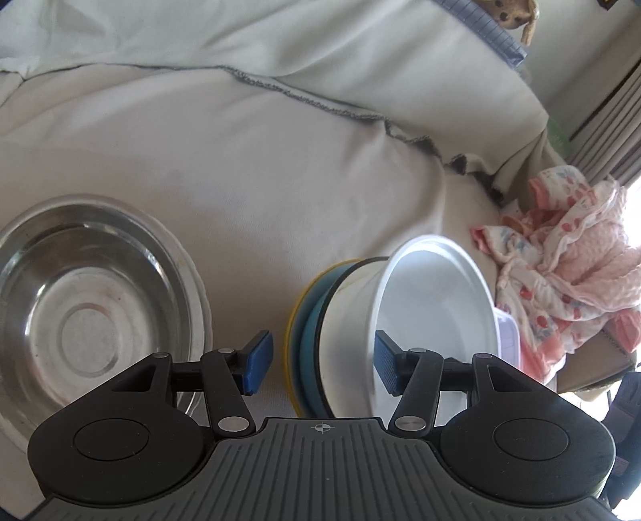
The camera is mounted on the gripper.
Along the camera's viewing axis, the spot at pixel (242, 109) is 14 in out.
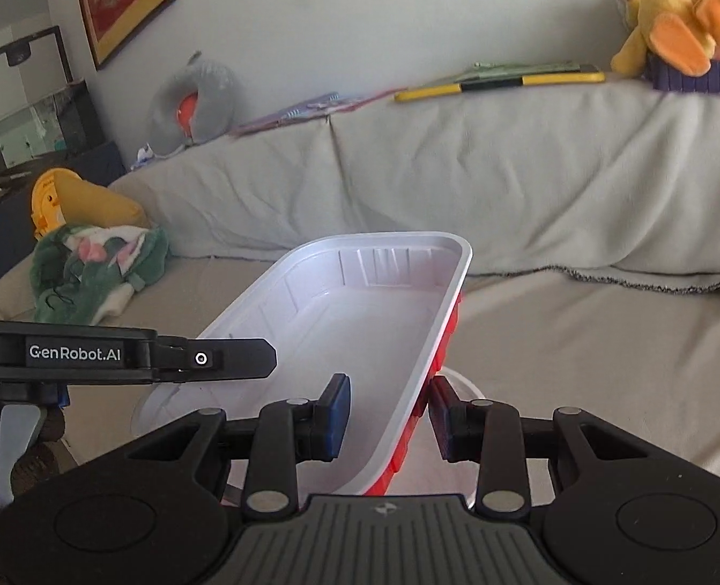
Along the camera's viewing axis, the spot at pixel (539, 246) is 22 in out.
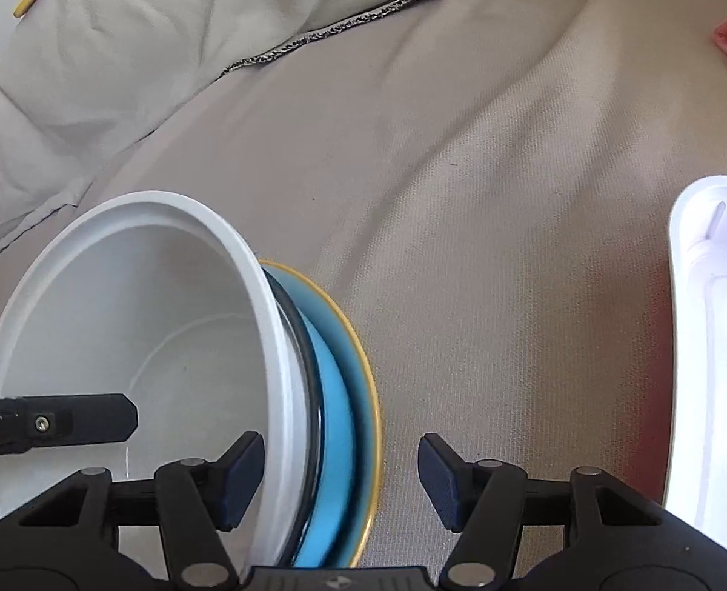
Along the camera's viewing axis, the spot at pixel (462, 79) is 11 in out.
